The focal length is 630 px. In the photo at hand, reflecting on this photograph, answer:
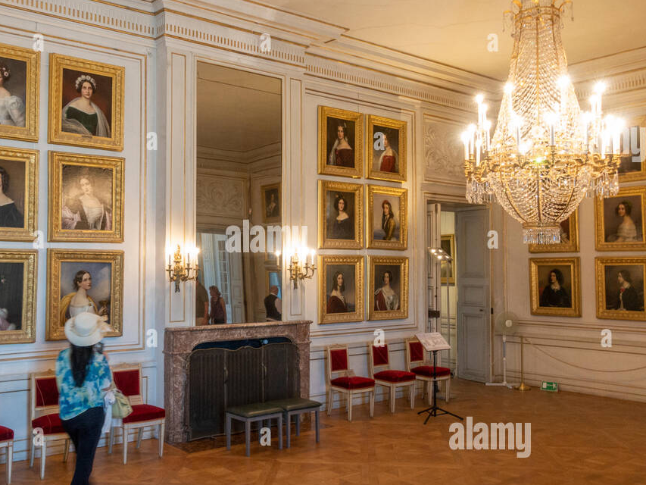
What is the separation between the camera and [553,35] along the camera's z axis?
590cm

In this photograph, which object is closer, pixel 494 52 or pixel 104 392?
pixel 104 392

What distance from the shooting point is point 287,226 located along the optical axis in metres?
8.08

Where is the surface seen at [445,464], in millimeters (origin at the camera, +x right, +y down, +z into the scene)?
(1212, 2203, 6292)

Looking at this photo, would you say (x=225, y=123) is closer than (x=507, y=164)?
No

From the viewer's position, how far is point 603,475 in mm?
6058

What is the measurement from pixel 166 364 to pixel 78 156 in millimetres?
2439

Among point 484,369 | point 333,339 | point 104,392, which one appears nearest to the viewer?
point 104,392

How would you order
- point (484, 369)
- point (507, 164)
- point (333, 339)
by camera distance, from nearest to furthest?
point (507, 164), point (333, 339), point (484, 369)

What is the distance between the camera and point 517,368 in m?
11.0

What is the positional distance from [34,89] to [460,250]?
25.9 feet

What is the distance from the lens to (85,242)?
655 cm

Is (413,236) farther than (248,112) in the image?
Yes

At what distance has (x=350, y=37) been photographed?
28.8 feet

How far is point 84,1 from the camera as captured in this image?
671 cm

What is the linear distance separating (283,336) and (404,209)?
321 centimetres

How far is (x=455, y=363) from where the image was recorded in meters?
11.8

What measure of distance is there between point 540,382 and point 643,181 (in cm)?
355

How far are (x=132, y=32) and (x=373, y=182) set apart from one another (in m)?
4.08

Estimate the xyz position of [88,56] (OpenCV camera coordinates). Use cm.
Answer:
(-253, -201, 674)

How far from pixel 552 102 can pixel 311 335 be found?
170 inches

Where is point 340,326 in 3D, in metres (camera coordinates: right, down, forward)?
(0.24, 1.19, 8.98)

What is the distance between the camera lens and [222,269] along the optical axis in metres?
7.33
